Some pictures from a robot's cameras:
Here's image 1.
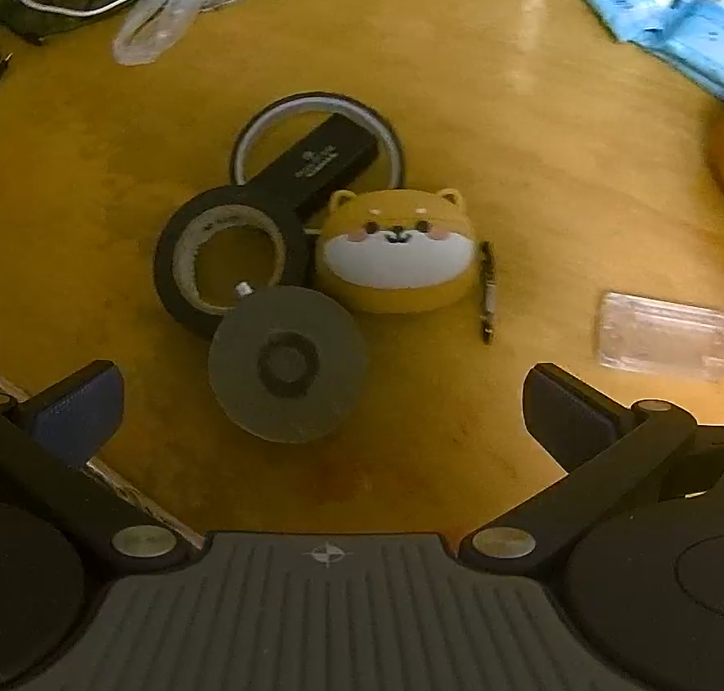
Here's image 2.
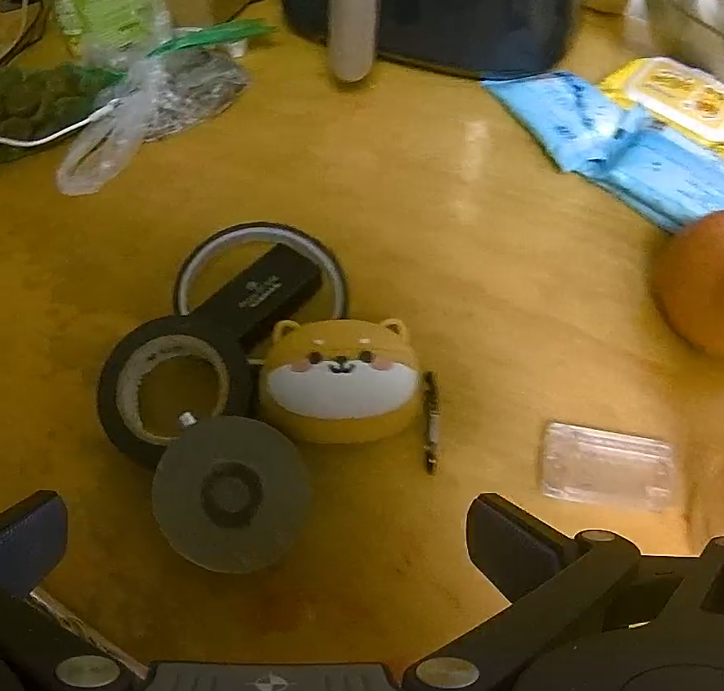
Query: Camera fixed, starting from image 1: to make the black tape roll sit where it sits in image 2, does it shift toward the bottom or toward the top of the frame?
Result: Toward the bottom
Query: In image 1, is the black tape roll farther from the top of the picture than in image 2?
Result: No
